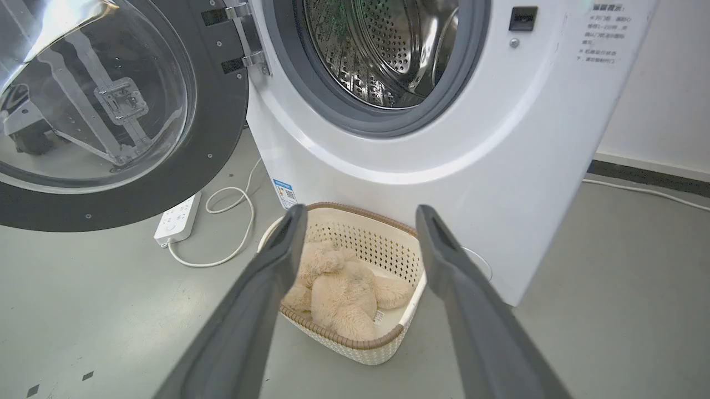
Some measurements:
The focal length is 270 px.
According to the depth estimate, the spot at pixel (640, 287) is 50.8 cm from the camera.
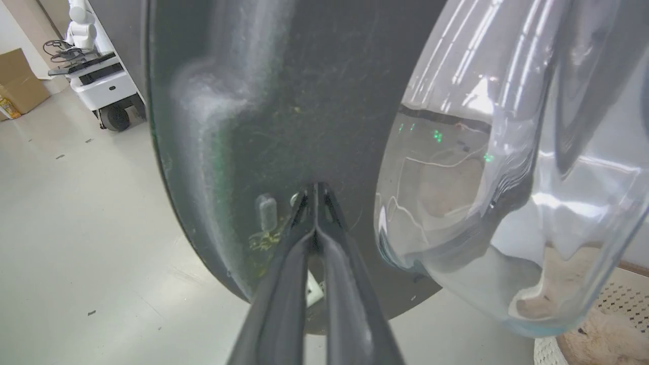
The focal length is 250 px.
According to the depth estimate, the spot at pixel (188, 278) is 67.0 cm from the camera.
